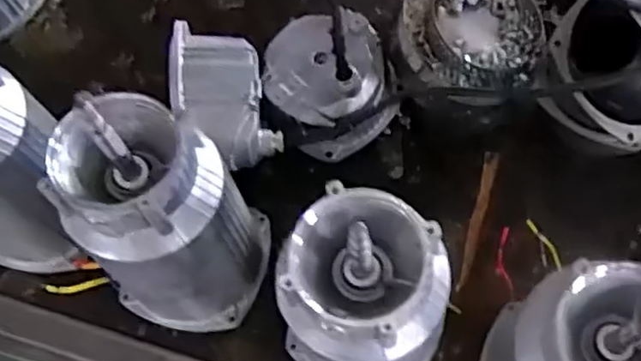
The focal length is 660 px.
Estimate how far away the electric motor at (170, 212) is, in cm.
53.7
